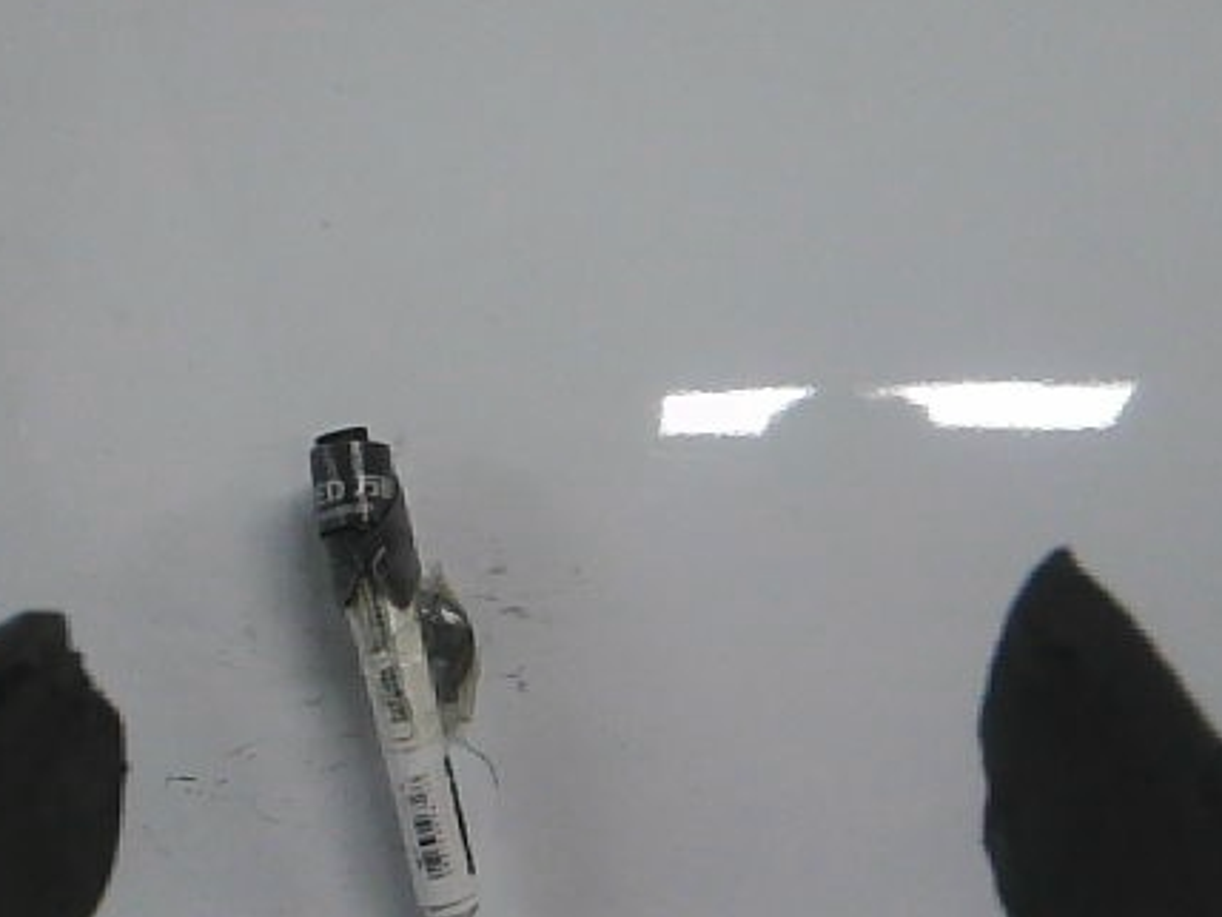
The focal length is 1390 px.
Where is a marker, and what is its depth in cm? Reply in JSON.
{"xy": [411, 627], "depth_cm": 32.6}
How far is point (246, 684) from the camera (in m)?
0.350
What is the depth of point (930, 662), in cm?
35.0
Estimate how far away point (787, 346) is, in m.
0.355
